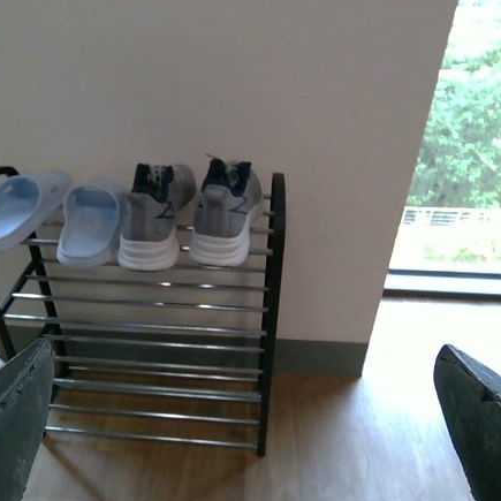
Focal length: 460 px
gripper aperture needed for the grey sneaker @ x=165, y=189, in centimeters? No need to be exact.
7
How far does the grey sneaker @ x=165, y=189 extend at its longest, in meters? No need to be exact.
0.16
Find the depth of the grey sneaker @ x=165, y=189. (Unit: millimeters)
631
